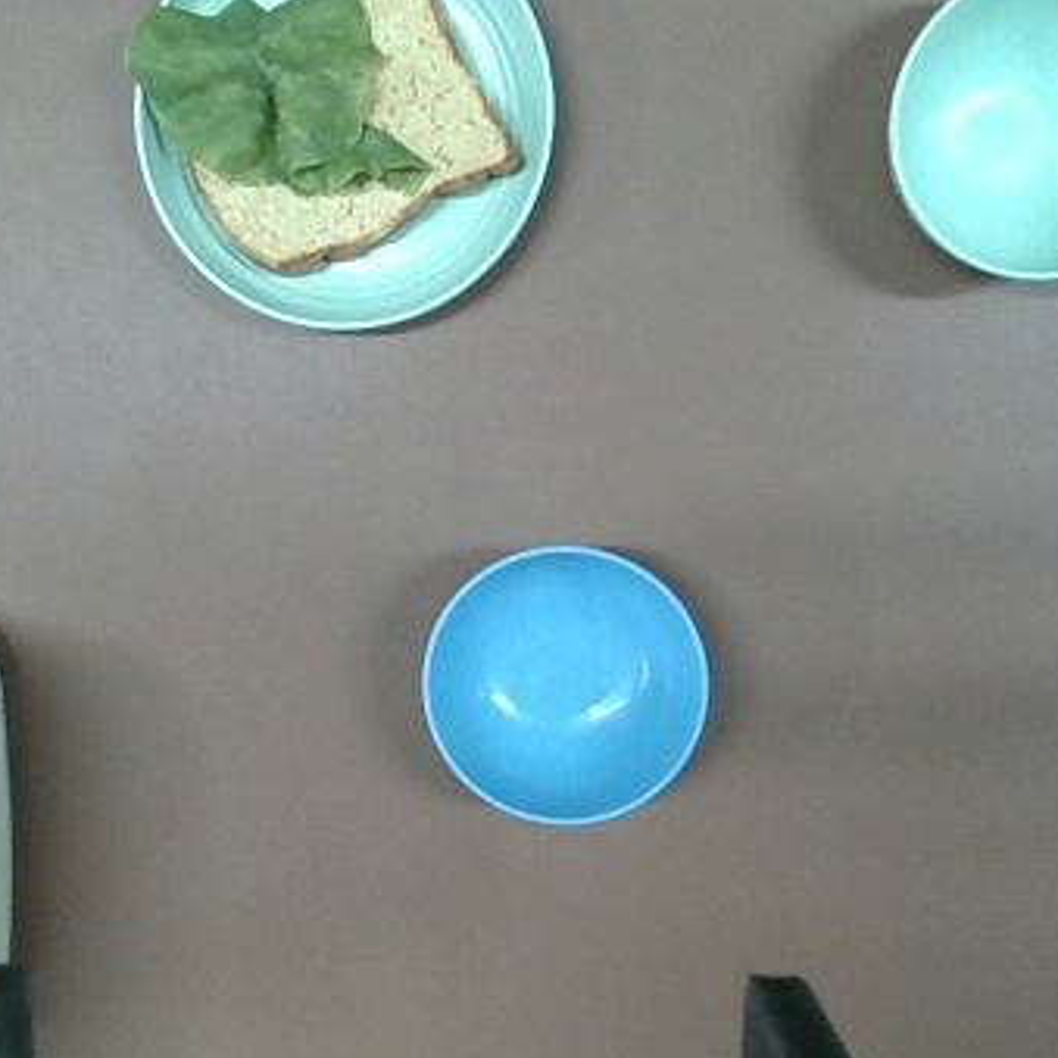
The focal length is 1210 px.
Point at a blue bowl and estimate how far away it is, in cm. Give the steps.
Location: (563, 672)
Endpoints: (422, 685), (706, 685)
Apparent span = 706 - 422 = 284 px
Real span ≈ 13.9 cm
Distance from the camera = focal length × real span / apparent span = 1210 × 13.9 / 284 = 59.2 cm
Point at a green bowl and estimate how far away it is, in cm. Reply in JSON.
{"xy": [1050, 126], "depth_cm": 56.3}
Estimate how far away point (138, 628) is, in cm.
63.8
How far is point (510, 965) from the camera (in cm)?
65.3
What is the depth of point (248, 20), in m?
0.567
